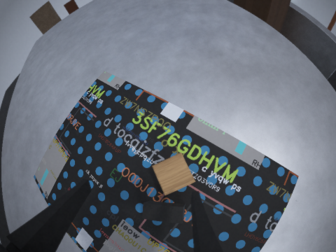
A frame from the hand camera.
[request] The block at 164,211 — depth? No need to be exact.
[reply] 6 inches
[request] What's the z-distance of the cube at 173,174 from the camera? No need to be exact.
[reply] 6 inches
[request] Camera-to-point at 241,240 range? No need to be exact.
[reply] 6 inches
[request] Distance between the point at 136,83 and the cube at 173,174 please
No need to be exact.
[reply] 7 inches
